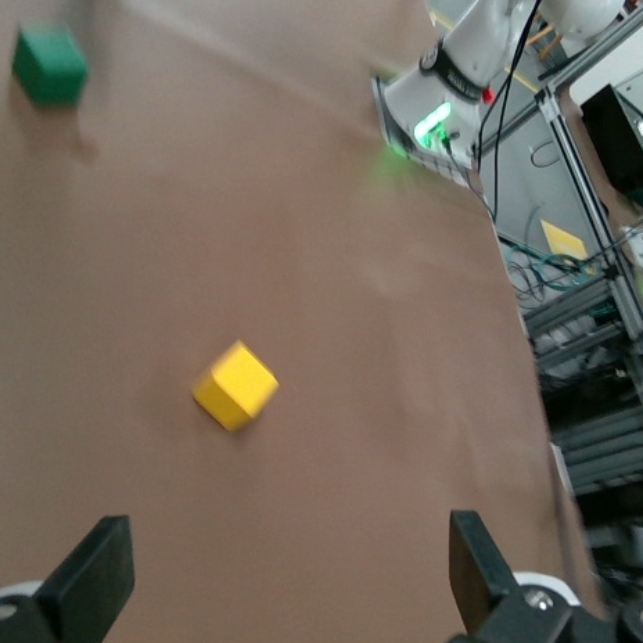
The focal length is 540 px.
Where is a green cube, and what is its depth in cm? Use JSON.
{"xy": [50, 68], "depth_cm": 52.6}
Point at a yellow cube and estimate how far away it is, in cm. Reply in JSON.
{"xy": [237, 384], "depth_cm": 49.1}
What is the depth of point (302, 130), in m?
0.822
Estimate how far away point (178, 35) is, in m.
0.758
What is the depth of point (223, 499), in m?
0.483
